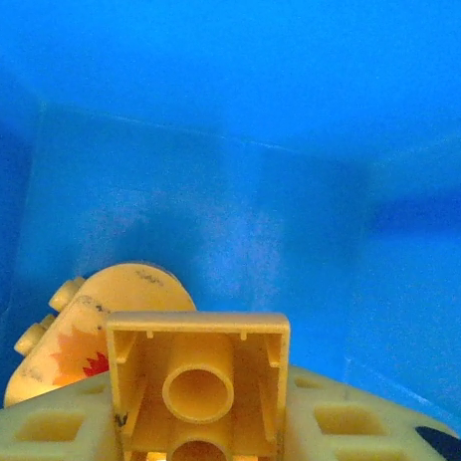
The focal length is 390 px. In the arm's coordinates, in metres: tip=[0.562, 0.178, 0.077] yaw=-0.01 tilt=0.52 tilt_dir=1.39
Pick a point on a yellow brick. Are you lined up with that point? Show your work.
Yellow brick: pixel (198, 383)
Where the gripper would land: (198, 386)
Gap right in the picture ≈ -0.002 m
Gap up in the picture ≈ 0.006 m
Picture right, in the arm's axes = (cos(yaw), sin(yaw)) = (cos(-0.01), sin(-0.01)) = (1.000, -0.010)
Picture up, in the arm's axes = (-sin(yaw), cos(yaw)) = (0.010, 1.000)
Move = gap right * picture right + gap up * picture up = -0.002 * (1.000, -0.010) + 0.006 * (0.010, 1.000) = (-0.002, 0.006) m
Target = tip + move = (0.562, 0.178) + (-0.002, 0.006) = (0.560, 0.184) m
Length of the move = sqrt((-0.002)^2 + 0.006^2) = 0.006 m
Lined up (within 0.02 m)? 0.006 < 0.02, so yes
